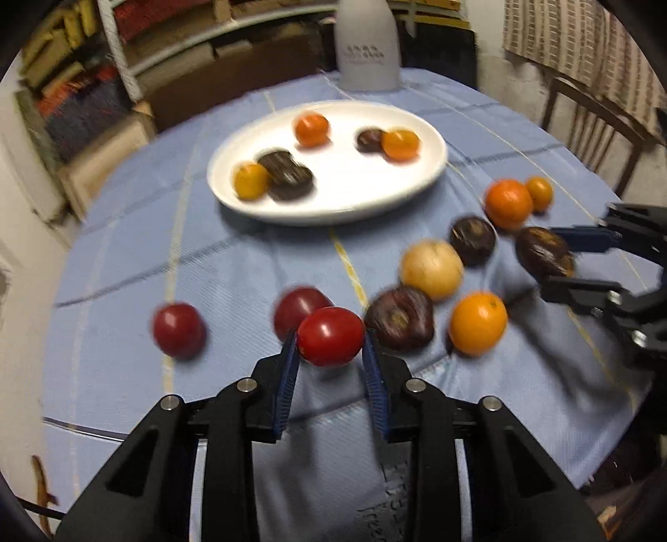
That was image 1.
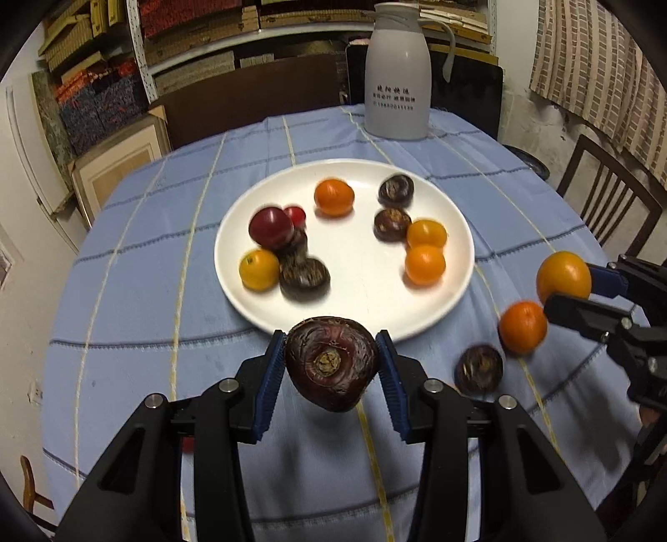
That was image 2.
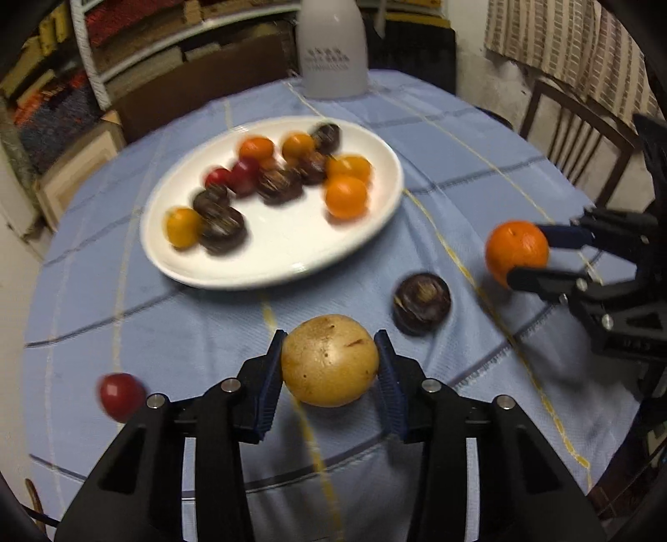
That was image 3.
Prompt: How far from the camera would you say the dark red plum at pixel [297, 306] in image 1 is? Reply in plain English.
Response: The dark red plum at pixel [297, 306] in image 1 is at a depth of 136 mm.

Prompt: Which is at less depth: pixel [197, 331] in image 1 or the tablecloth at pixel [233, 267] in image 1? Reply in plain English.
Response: When pixel [197, 331] in image 1 and the tablecloth at pixel [233, 267] in image 1 are compared by distance to the camera, the closer is pixel [197, 331] in image 1.

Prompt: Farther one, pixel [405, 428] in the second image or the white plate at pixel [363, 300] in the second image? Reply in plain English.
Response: Of pixel [405, 428] in the second image and the white plate at pixel [363, 300] in the second image, the more distant from the viewpoint is the white plate at pixel [363, 300] in the second image.

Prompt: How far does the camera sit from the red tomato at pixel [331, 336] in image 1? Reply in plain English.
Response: The depth at the red tomato at pixel [331, 336] in image 1 is 104 mm.

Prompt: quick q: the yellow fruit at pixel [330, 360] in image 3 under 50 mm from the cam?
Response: No.

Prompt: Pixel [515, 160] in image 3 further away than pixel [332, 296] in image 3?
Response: Yes.

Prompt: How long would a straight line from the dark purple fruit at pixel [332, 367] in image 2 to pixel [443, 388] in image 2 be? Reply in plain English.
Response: The direct distance between the dark purple fruit at pixel [332, 367] in image 2 and pixel [443, 388] in image 2 works out to 46 mm.

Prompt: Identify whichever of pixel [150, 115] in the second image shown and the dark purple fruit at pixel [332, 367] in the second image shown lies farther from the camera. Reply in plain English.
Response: Out of pixel [150, 115] in the second image shown and the dark purple fruit at pixel [332, 367] in the second image shown, the one further from the camera is pixel [150, 115] in the second image shown.

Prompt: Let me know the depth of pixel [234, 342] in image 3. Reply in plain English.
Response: Looking through the camera, pixel [234, 342] in image 3 is about 166 mm away.

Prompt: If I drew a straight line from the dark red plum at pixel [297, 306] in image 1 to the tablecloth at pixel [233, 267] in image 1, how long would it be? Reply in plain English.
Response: The tablecloth at pixel [233, 267] in image 1 lies at a distance from the dark red plum at pixel [297, 306] in image 1 of about 97 mm.

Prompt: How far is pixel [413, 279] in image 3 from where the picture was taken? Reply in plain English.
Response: Seen from the camera, pixel [413, 279] in image 3 lies at a depth of 161 mm.

